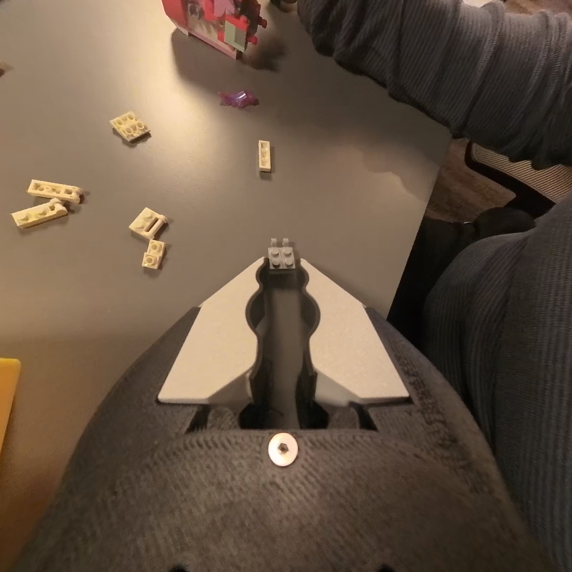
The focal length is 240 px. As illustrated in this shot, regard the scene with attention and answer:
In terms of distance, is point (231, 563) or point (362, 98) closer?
point (231, 563)

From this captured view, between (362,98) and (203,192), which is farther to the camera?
(362,98)

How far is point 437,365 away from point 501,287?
0.298 feet

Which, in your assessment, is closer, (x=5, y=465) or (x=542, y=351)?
(x=5, y=465)

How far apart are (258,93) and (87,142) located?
0.424 feet

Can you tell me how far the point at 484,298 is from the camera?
211mm

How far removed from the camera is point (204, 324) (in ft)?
0.29

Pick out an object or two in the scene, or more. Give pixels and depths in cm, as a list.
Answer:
- small grey studded plate (281, 258): 14.6 cm
- grey table (325, 192): 18.4 cm

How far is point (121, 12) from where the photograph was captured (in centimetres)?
18.5

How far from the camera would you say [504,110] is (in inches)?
8.54

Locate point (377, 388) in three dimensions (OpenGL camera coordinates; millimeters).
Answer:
(25, -28, -66)

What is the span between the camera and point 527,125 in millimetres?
220

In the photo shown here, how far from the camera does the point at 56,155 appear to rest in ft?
0.47

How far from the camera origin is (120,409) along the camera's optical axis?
6.1cm

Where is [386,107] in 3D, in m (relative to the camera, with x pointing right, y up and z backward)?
(0.095, 0.170, -0.228)

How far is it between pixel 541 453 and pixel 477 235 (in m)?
0.28

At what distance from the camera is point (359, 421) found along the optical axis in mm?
63

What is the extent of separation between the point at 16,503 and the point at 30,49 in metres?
0.26
